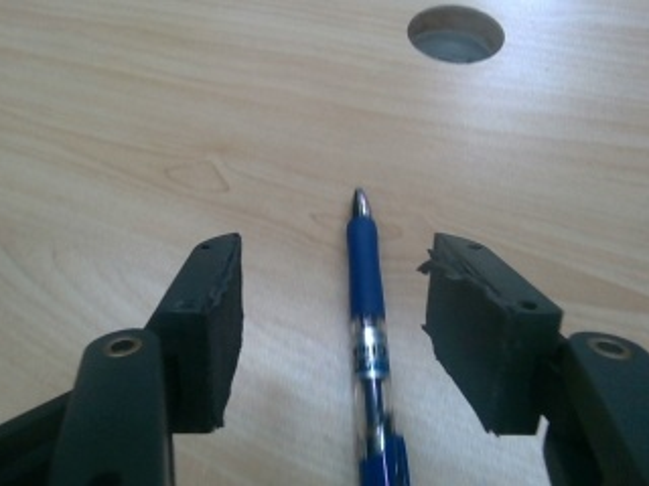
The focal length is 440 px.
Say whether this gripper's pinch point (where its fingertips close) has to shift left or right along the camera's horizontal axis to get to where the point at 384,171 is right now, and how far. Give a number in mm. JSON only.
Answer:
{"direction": "right", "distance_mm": 23}

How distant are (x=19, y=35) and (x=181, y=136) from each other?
13.8 cm

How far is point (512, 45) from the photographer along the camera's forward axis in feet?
0.763

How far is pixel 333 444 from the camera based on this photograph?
5.36 inches

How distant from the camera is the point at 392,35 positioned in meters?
0.238

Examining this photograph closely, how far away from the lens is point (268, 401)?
142 mm

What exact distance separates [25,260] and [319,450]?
0.446 ft

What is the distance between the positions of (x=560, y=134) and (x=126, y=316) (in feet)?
0.648

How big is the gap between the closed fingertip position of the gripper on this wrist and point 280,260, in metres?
0.059

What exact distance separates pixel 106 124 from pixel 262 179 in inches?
3.39

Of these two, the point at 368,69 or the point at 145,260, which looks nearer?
the point at 145,260

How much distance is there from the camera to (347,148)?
197mm

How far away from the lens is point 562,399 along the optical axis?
71mm

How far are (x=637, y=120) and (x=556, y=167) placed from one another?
0.050 m

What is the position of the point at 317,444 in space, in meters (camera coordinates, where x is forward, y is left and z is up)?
(0.136, 0.002, -0.063)

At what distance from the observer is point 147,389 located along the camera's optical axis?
2.31 inches

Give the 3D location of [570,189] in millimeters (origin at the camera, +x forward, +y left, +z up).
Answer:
(186, -100, 22)

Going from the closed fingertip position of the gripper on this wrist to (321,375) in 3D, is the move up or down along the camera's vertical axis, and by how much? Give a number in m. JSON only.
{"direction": "down", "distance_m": 0.036}

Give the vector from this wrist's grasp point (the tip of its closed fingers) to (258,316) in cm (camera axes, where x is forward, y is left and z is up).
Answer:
(4.5, 2.6, -1.8)

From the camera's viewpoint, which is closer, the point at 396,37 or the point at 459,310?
the point at 459,310

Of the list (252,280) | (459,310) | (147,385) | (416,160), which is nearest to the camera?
(147,385)

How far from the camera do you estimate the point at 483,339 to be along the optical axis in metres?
0.081

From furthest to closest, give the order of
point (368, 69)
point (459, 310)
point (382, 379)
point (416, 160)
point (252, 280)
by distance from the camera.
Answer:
point (368, 69) → point (416, 160) → point (252, 280) → point (382, 379) → point (459, 310)

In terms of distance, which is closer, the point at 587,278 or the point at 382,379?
the point at 382,379

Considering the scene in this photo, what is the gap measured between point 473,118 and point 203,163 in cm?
12.5

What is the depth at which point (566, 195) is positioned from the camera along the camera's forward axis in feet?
0.604

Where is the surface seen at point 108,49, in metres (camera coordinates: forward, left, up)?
(0.236, 0.120, 0.107)
